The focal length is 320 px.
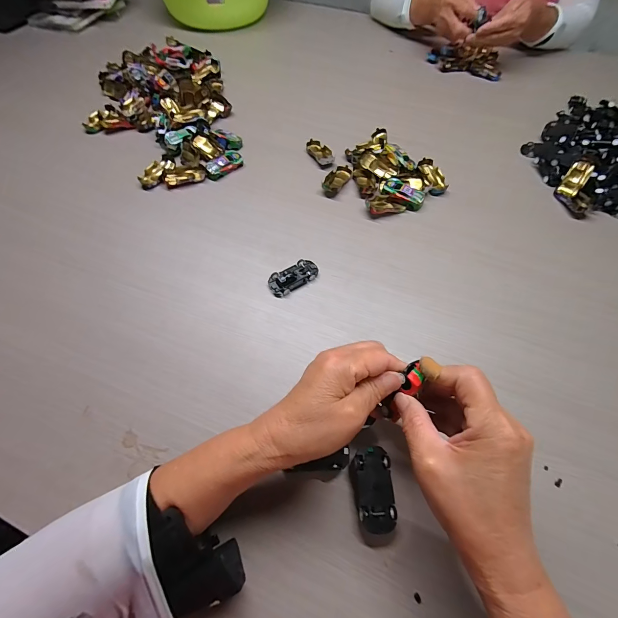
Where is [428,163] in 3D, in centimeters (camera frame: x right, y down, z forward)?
(19.0, -23.2, 50.7)

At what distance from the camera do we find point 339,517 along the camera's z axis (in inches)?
10.96

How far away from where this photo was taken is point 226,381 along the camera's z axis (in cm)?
34.0

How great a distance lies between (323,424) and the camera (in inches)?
8.73

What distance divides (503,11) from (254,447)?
86.7 centimetres

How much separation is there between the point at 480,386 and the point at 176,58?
775 mm

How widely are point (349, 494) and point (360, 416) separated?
0.352 ft

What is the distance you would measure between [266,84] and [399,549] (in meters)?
0.810

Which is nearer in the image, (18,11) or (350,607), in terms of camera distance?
(350,607)

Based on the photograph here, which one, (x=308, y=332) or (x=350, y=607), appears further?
(x=308, y=332)

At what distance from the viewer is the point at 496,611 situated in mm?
181

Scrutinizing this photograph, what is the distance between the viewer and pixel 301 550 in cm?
26.7

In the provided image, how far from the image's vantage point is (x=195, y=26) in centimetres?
76.7

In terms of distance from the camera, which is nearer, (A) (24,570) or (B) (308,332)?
(A) (24,570)

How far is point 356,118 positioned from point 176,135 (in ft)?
1.112

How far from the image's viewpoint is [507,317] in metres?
0.392

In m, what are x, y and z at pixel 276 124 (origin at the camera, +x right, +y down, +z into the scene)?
(-0.061, -0.347, 0.595)

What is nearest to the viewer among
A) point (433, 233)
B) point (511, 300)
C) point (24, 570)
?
point (24, 570)

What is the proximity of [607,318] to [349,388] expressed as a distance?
37.5 cm

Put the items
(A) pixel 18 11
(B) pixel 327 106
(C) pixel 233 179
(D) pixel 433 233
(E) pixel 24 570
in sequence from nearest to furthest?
1. (E) pixel 24 570
2. (D) pixel 433 233
3. (C) pixel 233 179
4. (B) pixel 327 106
5. (A) pixel 18 11

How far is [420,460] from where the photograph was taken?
0.210 metres

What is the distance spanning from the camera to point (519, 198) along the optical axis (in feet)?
1.619

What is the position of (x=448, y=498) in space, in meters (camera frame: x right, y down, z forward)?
(0.086, 0.117, 0.195)
